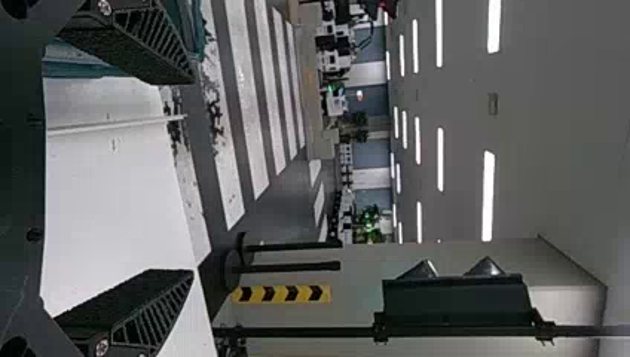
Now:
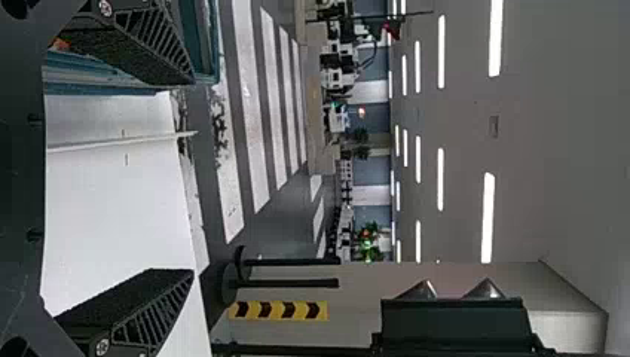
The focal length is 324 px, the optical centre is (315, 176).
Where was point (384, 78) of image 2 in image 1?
[381, 58]
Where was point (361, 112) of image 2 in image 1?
[359, 94]
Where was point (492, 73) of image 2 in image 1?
[491, 50]
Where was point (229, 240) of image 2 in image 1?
[230, 227]
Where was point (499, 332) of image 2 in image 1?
[500, 308]
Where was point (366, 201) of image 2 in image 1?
[366, 184]
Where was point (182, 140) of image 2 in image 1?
[176, 127]
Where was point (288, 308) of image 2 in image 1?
[291, 292]
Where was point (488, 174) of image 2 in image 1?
[487, 153]
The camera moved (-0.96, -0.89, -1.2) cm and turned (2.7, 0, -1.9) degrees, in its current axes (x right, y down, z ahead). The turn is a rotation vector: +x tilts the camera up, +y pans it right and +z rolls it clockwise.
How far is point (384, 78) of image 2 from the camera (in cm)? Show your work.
Same point in image 1: (381, 58)
Lens distortion: small
Corrected for the turn = (381, 58) rotated by (-2.7, 0, 1.9) degrees = (384, 77)
Disparity in y = 77 - 78 = -1 px, too small to triangulate
Depth by eye: about 1165.0 cm
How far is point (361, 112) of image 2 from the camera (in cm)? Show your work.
Same point in image 1: (359, 94)
Lens distortion: small
Corrected for the turn = (359, 94) rotated by (-2.7, 0, 1.9) degrees = (361, 112)
Disparity in x = 361 - 361 = 0 px, too small to triangulate
Depth by eye: about 1194.4 cm
